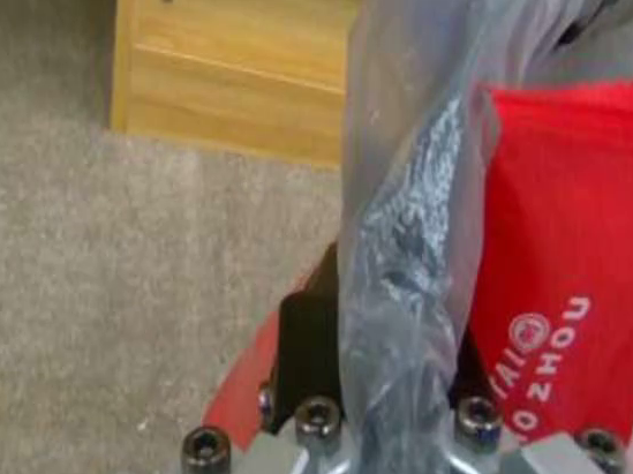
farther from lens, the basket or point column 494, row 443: Not found
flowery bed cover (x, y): Not in this picture
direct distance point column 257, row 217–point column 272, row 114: 8.8 centimetres
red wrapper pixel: column 595, row 250
